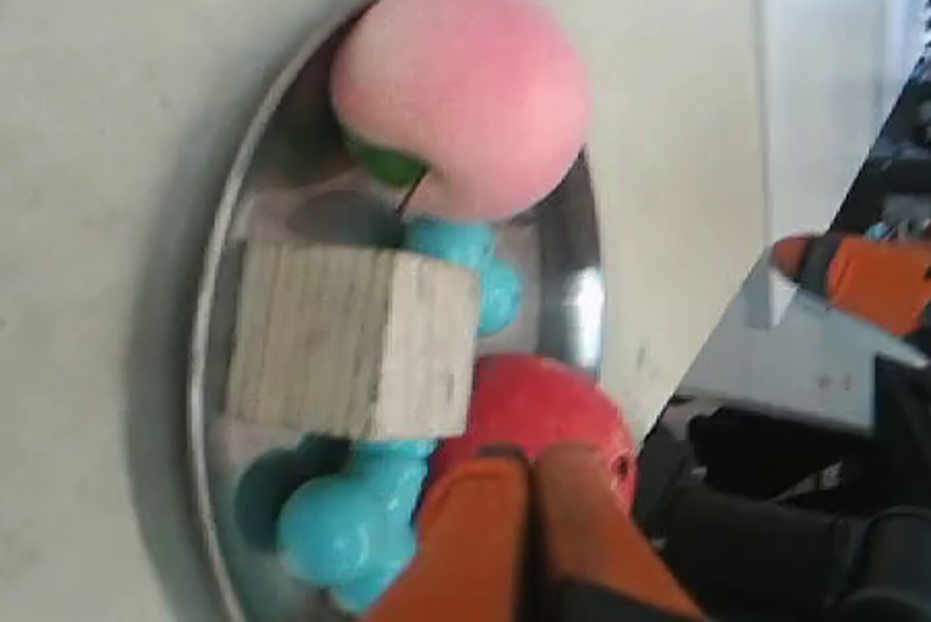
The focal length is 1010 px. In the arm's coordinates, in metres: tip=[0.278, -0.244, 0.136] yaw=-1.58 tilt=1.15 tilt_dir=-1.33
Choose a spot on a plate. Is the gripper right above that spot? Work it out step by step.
Plate: pixel (201, 393)
Spot straight below the gripper: left of the image
Error right in the image ≈ 0.081 m
Error up in the image ≈ -0.021 m
Image right, in the arm's axes = (cos(yaw), sin(yaw)) = (cos(-1.58), sin(-1.58)) = (-0.009, -1.000)
Image up, in the arm's axes = (-sin(yaw), cos(yaw)) = (1.000, -0.009)
Move = error right · image right + error up · image up = 0.081 · (-0.009, -1.000) + (-0.021) · (1.000, -0.009) = (-0.022, -0.081) m
Target = tip + move = (0.278, -0.244) + (-0.022, -0.081) = (0.256, -0.325) m
Distance to move = √((-0.022)² + (-0.081)²) = 0.084 m
Lined up (within 0.02 m)? 0.084 ≥ 0.02, so no
